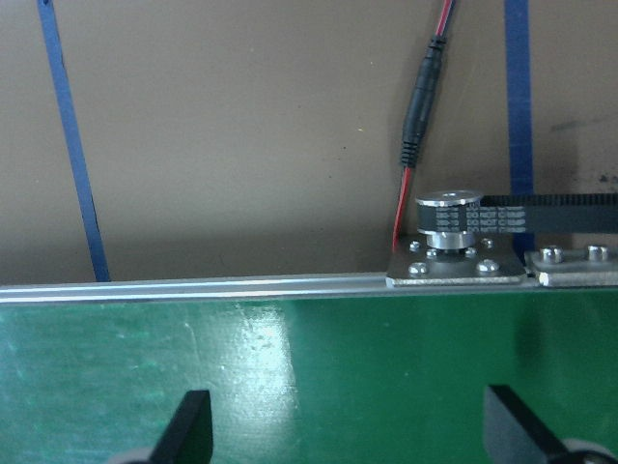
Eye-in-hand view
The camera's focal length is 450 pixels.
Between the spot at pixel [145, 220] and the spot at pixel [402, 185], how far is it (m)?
Around 0.150 meters
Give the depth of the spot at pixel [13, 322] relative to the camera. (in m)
Around 0.211 meters
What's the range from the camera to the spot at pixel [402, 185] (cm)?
Around 22.0 centimeters
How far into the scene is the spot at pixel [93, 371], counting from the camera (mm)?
Around 205 millimeters
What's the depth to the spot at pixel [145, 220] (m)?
Around 0.262 meters
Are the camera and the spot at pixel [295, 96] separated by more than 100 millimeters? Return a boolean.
True
